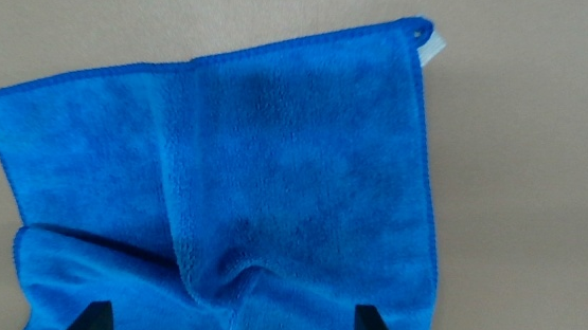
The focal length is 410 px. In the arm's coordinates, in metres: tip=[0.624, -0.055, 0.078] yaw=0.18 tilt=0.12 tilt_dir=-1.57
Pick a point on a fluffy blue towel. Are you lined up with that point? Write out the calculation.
Fluffy blue towel: at (236, 197)
Spot straight below the gripper: (247, 233)
Offset right in the picture: about -0.006 m
Offset up in the picture: about 0.022 m
Picture right, in the arm's axes = (cos(yaw), sin(yaw)) = (cos(0.18), sin(0.18)) = (0.984, 0.179)
Picture up, in the arm's axes = (-sin(yaw), cos(yaw)) = (-0.179, 0.984)
Move = offset right * picture right + offset up * picture up = -0.006 * (0.984, 0.179) + 0.022 * (-0.179, 0.984) = (-0.010, 0.021) m
New position = tip + move = (0.624, -0.055) + (-0.010, 0.021) = (0.614, -0.034) m
Length of the move = sqrt((-0.010)^2 + 0.021^2) = 0.023 m
Lined up (within 0.02 m)? 0.023 >= 0.02, so no
